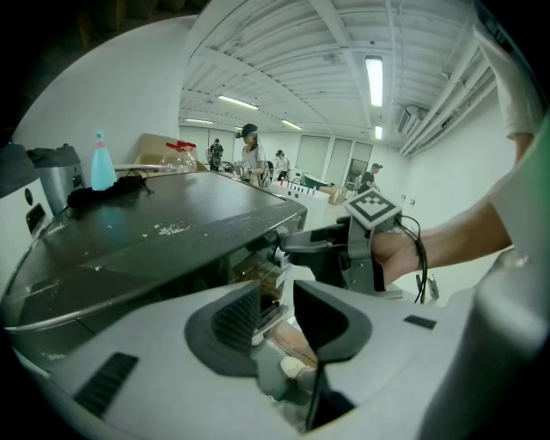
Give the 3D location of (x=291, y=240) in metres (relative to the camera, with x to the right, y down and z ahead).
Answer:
(0.025, 0.036, 0.201)

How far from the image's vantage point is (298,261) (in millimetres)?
251

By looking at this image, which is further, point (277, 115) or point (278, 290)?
point (277, 115)

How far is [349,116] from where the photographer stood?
280.6 cm

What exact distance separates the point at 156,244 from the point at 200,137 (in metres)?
7.132

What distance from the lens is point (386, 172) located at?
3851 mm

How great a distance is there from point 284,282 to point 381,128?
4452mm

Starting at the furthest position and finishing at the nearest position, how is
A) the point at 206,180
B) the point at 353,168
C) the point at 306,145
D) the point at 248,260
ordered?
1. the point at 306,145
2. the point at 353,168
3. the point at 206,180
4. the point at 248,260

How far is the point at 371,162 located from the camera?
409.7cm

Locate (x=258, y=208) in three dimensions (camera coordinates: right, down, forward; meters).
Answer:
(-0.034, -0.017, 0.249)

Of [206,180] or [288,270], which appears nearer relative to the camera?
[288,270]

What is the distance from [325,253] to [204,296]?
16.7 cm

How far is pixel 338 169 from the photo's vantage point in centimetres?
493.5

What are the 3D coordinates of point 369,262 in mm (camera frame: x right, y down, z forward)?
(116, 56, 134)

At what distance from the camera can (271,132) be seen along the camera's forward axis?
18.834ft

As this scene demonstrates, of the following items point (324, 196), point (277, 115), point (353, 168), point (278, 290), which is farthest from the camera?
point (353, 168)

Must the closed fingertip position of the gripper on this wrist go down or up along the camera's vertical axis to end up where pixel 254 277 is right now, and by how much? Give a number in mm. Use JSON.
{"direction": "down", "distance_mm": 41}

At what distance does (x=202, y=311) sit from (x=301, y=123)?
5776 millimetres

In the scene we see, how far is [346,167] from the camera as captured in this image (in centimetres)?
474.0

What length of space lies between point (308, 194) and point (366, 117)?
2.623 m

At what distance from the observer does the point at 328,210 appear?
13.536 ft

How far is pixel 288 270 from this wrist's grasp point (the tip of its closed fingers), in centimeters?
22.0

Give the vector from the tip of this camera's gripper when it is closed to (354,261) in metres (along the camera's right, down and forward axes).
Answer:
(0.091, 0.003, 0.034)

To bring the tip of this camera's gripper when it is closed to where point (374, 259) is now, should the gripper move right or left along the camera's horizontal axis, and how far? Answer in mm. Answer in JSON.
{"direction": "right", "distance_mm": 121}

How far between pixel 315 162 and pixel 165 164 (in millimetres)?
5697

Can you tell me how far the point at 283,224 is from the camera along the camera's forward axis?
0.218 m

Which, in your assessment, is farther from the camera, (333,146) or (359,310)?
(333,146)
